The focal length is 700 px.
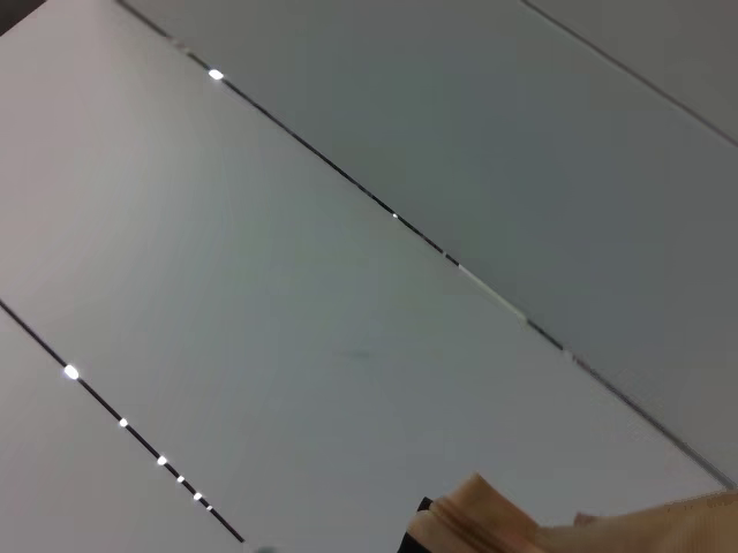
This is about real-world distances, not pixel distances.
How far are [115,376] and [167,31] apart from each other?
48.6 centimetres

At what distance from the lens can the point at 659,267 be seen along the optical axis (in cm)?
70.3

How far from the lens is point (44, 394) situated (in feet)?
2.61

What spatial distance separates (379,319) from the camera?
868mm

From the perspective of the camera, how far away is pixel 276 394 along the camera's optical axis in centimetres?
82.2

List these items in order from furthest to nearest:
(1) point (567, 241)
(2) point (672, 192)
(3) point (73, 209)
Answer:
(3) point (73, 209)
(1) point (567, 241)
(2) point (672, 192)

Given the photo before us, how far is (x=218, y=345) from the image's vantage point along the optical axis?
2.744 feet

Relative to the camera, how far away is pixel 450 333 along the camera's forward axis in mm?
871

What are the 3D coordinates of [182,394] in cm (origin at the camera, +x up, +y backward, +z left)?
(-13.5, -81.1, 22.4)

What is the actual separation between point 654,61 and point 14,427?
2.433 feet

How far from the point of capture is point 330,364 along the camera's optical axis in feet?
2.76

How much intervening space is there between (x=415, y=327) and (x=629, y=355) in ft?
0.82

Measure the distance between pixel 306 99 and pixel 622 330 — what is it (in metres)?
0.47

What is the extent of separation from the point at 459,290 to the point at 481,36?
33.9 centimetres

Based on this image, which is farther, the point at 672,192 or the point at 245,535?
the point at 245,535

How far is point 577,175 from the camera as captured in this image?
69.2 centimetres

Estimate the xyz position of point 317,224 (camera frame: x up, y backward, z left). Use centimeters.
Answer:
(7.1, -90.7, 7.7)

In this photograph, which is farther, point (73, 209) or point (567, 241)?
point (73, 209)

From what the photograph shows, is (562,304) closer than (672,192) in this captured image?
No

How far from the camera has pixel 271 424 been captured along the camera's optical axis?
0.81 meters

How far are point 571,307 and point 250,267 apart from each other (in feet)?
1.29

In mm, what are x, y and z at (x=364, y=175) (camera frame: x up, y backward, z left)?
(133, -899, 15)

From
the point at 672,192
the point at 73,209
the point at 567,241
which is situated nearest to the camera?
the point at 672,192
